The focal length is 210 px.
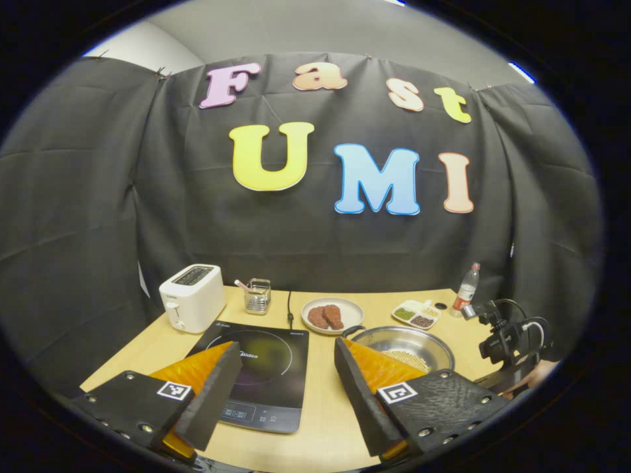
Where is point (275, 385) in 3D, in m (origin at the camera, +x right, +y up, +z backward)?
(-0.070, -0.341, -0.317)

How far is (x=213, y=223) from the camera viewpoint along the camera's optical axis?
2.720 ft

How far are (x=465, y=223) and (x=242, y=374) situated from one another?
1.132 m

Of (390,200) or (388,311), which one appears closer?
(388,311)

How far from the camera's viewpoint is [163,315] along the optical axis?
1.842 feet

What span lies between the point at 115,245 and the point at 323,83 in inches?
49.60

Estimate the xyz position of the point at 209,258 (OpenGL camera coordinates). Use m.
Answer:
(-0.481, -0.113, -0.864)

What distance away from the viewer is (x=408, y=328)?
51.0 centimetres

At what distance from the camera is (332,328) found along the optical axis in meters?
0.603

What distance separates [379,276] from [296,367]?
632 millimetres

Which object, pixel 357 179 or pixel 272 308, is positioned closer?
pixel 272 308

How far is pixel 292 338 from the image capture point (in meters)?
0.489

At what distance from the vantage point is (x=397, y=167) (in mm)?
809

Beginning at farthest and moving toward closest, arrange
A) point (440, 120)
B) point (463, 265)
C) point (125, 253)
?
point (463, 265), point (440, 120), point (125, 253)

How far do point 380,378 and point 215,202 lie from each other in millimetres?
896

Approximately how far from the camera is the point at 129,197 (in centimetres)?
69.8

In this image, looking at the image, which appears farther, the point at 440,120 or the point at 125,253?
the point at 440,120

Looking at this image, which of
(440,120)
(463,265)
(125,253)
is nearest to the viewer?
(125,253)

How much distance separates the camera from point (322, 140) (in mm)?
778

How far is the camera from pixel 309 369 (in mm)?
423

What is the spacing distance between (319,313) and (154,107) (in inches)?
55.86

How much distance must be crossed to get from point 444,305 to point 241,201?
0.996m

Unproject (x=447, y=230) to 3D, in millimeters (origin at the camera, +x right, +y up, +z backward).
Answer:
(645, 38, -872)
